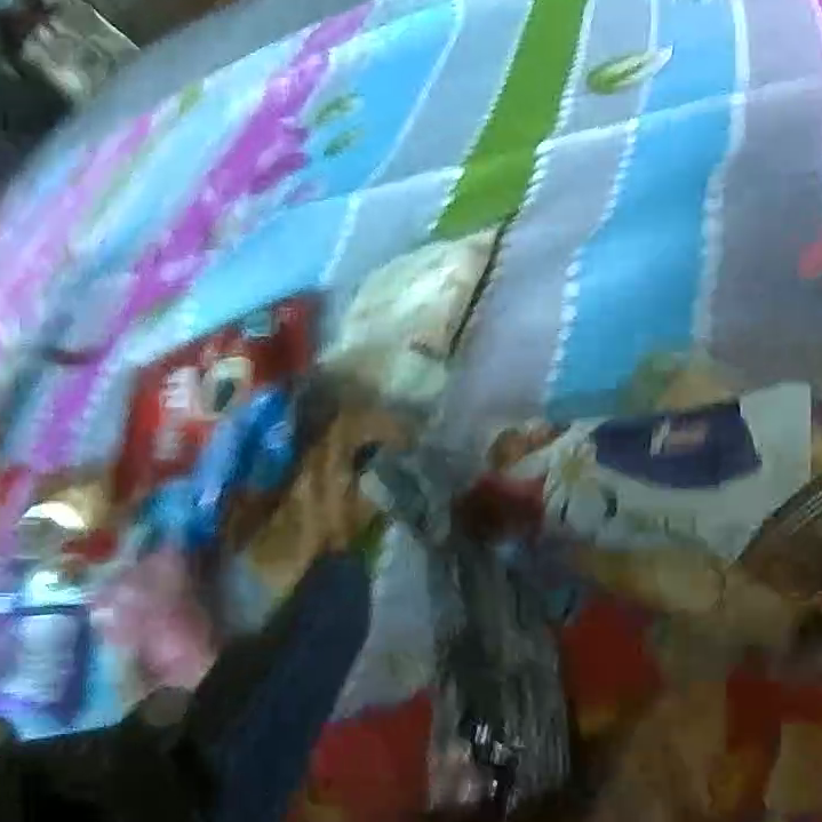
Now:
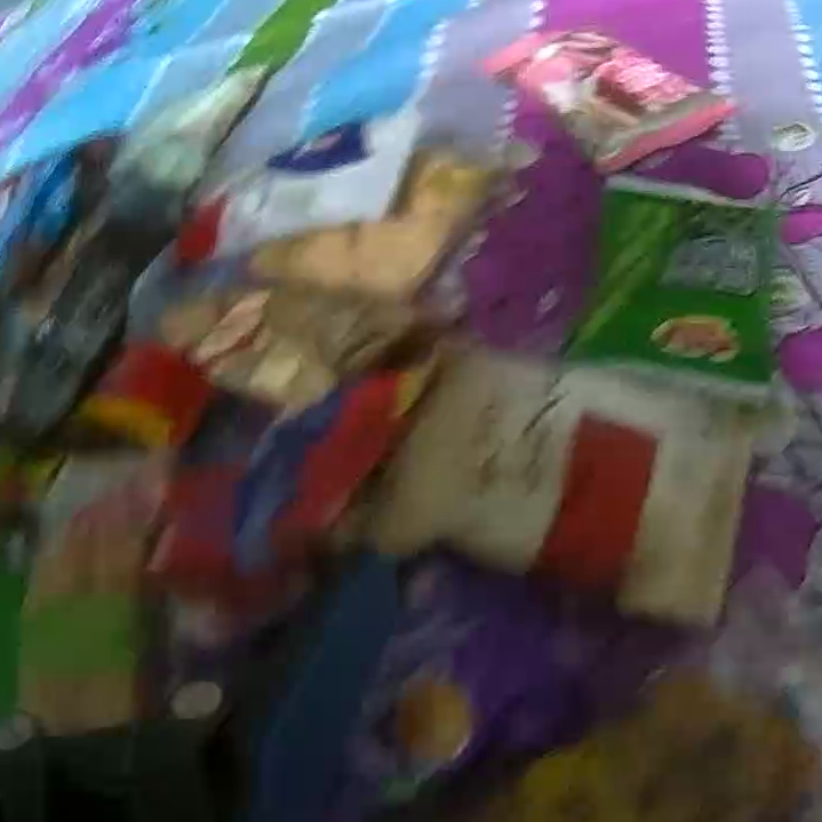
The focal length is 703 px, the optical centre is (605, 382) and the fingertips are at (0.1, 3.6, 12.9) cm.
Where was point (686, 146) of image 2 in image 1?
out of view
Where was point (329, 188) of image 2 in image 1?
[716, 513]
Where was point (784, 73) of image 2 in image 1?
out of view
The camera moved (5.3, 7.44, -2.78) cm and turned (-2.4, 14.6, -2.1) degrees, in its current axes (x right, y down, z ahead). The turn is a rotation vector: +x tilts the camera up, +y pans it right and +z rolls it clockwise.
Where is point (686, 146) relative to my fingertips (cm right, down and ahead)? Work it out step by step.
Match in image 1: out of view, so can't triangulate
Depth ~ 21.8 cm
Right of the camera ~ 2.6 cm
Down from the camera ~ -7.6 cm
Offset = (right, down, depth) - fingertips = (2.6, -7.6, 21.8) - (0.1, 3.6, 12.9) = (2.5, -11.2, 8.9) cm
Between the fingers? no
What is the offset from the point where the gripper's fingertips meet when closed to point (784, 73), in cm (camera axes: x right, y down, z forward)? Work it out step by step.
Match in image 1: out of view, so can't triangulate
Depth ~ 24.5 cm
Right of the camera ~ 6.9 cm
Down from the camera ~ -11.9 cm
Offset = (right, down, depth) - fingertips = (6.9, -11.9, 24.5) - (0.1, 3.6, 12.9) = (6.8, -15.5, 11.6) cm
Between the fingers? no
